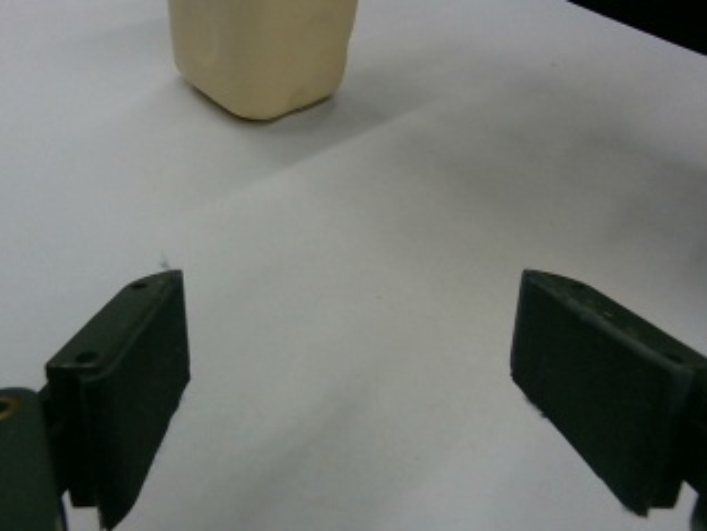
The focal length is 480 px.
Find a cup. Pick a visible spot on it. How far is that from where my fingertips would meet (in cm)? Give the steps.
Where the fingertips would meet: pixel (352, 297), depth ≈ 11.4 cm
Cup: pixel (264, 51), depth ≈ 23.5 cm
Ahead = object depth − fingertip depth = 23.5 − 11.4 = 12.1 cm
Right of the fingertips ≈ -3.3 cm
Down from the fingertips ≈ -11.3 cm
Distance = √(ahead² + right² + down²) = √(12.1² + (-3.3)² + (-11.3)²) = 16.9 cm
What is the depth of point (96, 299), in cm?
18.4
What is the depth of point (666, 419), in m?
0.067
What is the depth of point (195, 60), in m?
0.263
